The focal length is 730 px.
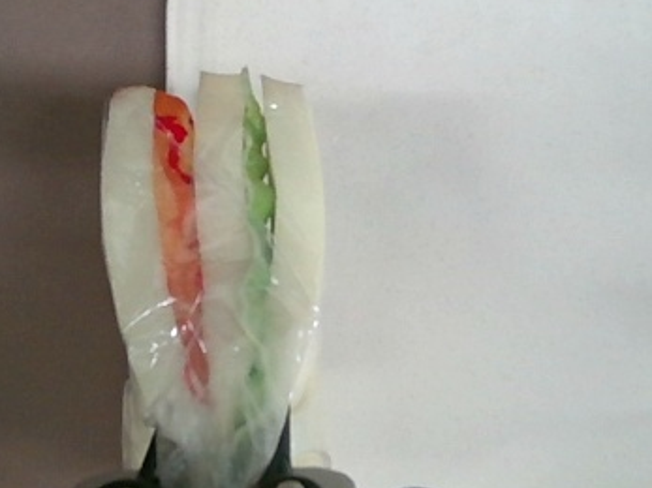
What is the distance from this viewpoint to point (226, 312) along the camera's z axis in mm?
132

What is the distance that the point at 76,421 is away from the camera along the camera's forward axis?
298mm

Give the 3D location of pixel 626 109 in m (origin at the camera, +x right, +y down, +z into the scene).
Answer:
(0.121, -0.054, 0.288)

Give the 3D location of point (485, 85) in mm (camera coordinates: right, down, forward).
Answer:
(62, -62, 278)

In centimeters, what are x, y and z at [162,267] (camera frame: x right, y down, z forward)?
(-3.0, 0.4, 13.6)

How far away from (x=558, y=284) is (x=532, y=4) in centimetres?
11.5

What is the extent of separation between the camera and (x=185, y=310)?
5.21 inches

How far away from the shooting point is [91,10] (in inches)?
10.05

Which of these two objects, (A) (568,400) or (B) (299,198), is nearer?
(B) (299,198)

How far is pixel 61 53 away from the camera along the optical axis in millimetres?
258

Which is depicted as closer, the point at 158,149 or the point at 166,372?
the point at 166,372

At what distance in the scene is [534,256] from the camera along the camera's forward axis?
30.0 cm

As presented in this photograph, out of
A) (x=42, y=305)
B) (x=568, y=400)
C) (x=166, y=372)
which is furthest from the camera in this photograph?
(x=568, y=400)

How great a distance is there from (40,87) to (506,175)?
0.180 m

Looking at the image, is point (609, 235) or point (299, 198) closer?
point (299, 198)

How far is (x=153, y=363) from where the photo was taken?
129 millimetres

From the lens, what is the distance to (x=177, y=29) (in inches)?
10.14

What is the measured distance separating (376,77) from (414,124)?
0.023 meters

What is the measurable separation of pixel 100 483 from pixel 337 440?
19.1 centimetres

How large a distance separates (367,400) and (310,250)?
0.590ft

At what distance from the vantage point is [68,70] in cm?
26.0

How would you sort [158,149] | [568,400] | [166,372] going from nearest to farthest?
[166,372], [158,149], [568,400]

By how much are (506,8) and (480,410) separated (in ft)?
0.547
